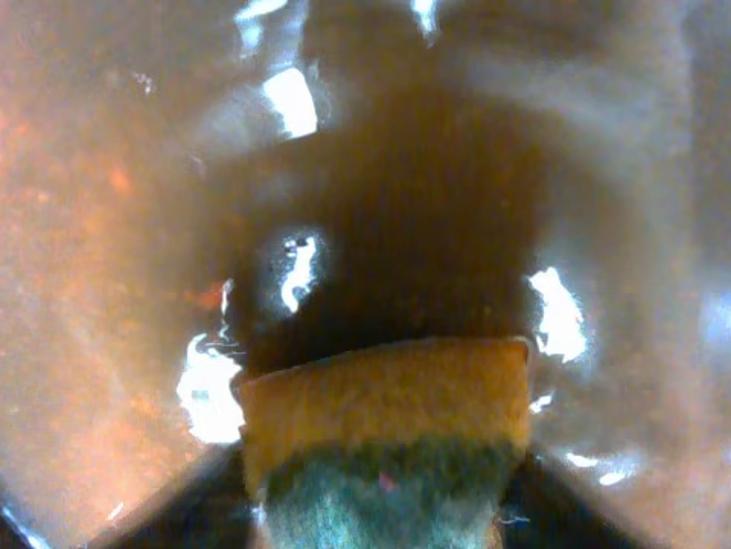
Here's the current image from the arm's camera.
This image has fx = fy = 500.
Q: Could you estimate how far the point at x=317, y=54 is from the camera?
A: 7.4 cm
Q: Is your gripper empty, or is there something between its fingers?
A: There is a sponge between the gripper's fingers.
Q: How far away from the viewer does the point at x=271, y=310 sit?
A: 9.2 cm
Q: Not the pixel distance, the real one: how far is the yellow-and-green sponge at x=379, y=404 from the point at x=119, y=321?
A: 5.3 cm
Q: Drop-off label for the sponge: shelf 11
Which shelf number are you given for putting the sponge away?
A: Shelf 11
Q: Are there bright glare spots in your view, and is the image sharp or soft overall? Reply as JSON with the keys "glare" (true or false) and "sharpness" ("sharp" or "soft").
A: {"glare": true, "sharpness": "soft"}
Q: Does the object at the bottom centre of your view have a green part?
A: Yes, the object at the bottom centre has a green part.
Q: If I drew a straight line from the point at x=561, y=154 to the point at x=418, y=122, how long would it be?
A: 2.4 cm
